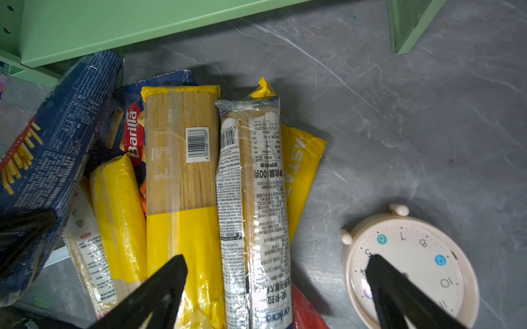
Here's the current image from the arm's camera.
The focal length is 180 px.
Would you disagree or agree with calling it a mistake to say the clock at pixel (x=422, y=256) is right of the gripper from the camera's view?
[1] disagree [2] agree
1
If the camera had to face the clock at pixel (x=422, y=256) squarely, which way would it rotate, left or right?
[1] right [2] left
1
